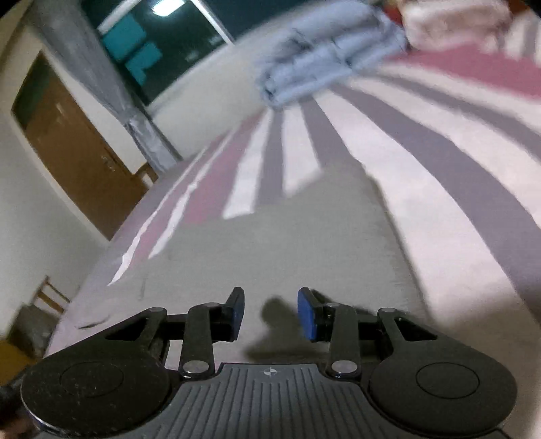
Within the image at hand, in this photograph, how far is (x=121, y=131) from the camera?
1.534 m

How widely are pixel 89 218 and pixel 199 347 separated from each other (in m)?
2.575

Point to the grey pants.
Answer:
[298, 243]

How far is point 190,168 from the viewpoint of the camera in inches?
37.18

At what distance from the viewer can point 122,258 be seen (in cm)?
57.7

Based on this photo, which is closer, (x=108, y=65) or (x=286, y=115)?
(x=286, y=115)

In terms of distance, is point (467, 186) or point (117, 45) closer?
point (467, 186)

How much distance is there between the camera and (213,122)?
156.4 centimetres

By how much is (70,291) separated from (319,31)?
2427 millimetres

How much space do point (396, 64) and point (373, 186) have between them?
0.572m

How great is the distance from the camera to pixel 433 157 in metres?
0.191

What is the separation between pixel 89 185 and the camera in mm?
1773

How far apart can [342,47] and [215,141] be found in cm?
73.5

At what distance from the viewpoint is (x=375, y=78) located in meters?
0.489

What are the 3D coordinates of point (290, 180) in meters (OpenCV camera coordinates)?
(0.026, -0.071, 0.320)

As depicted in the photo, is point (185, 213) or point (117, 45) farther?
point (117, 45)

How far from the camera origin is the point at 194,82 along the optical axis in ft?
4.635

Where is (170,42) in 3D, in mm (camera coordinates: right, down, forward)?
(-694, -1333, 1263)
